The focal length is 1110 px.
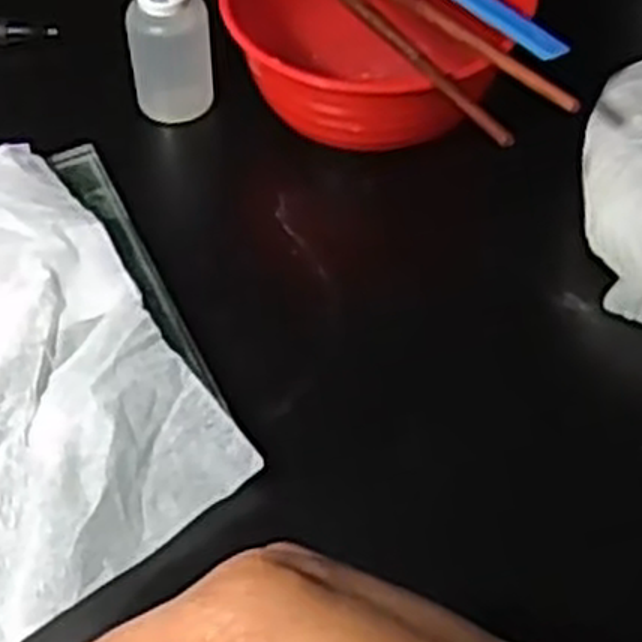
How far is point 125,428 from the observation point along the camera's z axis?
327mm

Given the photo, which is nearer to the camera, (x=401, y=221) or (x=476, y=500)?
(x=476, y=500)

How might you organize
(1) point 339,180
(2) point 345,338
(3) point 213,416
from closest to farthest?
(3) point 213,416 < (2) point 345,338 < (1) point 339,180

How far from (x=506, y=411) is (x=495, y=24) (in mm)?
132

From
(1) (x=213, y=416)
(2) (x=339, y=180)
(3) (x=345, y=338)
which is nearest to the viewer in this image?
(1) (x=213, y=416)

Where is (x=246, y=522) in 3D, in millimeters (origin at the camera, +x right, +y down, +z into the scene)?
(-23, 63, 341)

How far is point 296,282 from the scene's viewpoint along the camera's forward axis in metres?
0.392

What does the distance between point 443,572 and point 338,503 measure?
40 millimetres

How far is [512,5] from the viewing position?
1.328ft

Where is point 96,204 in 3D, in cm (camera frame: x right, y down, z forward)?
(-8.2, -4.3, 40.5)

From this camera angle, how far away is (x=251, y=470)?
0.329 meters

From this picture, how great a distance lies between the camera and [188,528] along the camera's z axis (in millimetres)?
322

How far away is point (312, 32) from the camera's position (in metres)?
0.437

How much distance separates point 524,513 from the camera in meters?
0.354

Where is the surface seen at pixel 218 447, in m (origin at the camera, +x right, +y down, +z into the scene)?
(-0.031, 0.038, 0.332)

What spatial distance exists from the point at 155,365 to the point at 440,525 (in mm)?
105

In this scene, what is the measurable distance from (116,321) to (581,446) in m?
0.151

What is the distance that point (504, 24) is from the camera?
15.35 inches

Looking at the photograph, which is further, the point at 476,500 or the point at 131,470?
the point at 476,500

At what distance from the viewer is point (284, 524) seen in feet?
1.130

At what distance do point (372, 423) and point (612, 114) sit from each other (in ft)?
0.451

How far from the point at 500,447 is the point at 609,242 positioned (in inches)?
3.04

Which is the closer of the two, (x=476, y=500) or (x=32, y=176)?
(x=476, y=500)
